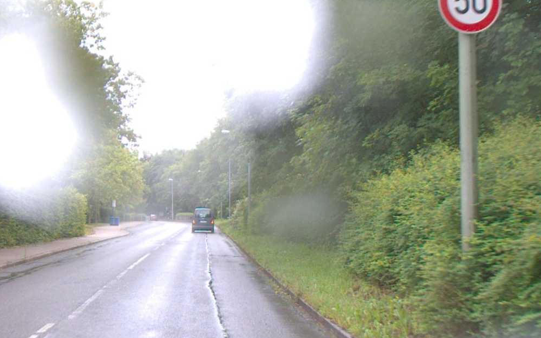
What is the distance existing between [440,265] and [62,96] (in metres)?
32.7

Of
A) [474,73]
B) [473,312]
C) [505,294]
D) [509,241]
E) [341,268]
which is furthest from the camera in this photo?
[474,73]

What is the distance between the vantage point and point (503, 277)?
693 cm

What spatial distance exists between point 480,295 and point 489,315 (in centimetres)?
63

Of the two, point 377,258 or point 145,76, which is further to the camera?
point 145,76

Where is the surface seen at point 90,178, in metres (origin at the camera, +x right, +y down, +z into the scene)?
(-16.04, 0.76, 77.11)

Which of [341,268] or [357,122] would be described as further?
[357,122]

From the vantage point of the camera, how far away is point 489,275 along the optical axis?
25.8ft

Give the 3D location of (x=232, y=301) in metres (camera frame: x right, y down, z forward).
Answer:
(-0.64, 2.09, 14.53)

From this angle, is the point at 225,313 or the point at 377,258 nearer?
the point at 225,313

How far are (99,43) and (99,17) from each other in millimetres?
1261

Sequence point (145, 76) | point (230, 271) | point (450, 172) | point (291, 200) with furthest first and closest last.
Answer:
point (145, 76)
point (291, 200)
point (230, 271)
point (450, 172)

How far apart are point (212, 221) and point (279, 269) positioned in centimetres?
4754

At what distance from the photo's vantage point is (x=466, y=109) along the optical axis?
19936mm

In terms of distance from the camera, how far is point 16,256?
27808 mm

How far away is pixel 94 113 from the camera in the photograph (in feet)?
133

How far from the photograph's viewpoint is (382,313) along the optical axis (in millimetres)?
10712

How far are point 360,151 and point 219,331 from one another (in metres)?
10.2

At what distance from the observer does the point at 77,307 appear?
13.1 meters

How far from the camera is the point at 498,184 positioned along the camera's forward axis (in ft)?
35.4

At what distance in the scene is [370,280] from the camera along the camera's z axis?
47.6 feet

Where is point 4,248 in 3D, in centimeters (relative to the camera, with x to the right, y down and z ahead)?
(-987, 280, 3181)

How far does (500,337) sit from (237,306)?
6518 mm
